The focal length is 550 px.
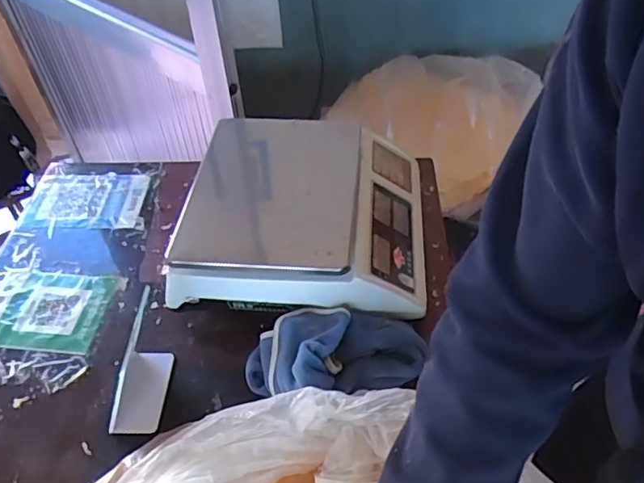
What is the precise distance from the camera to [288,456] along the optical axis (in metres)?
0.57

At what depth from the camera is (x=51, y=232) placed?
873mm

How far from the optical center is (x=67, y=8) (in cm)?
122.7

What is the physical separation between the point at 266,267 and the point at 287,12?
1.07m

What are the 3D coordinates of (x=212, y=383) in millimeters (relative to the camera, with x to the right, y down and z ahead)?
(-139, 180, 681)

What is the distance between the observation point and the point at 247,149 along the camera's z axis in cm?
80.3

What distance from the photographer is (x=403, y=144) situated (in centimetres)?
125.1

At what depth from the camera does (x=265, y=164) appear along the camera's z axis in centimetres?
79.4

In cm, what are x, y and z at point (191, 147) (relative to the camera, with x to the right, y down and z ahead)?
(-44.7, -32.1, 190.9)

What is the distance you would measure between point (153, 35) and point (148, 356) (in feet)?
2.21

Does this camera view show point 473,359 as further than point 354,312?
No

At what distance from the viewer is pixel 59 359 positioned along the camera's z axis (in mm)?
711

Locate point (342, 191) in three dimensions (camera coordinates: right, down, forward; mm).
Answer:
(29, -70, 776)

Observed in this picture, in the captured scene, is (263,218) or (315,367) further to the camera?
(263,218)

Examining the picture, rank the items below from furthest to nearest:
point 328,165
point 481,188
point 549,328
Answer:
point 481,188 > point 328,165 > point 549,328

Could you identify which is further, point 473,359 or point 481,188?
point 481,188

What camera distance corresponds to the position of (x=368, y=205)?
75.1 centimetres

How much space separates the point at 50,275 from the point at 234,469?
17.83 inches

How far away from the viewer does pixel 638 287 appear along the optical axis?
0.927 ft

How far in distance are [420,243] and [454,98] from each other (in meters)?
0.65

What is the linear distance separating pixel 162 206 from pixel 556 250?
71.4 cm

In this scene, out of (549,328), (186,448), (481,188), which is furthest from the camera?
(481,188)

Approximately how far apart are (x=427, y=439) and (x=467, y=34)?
1343mm
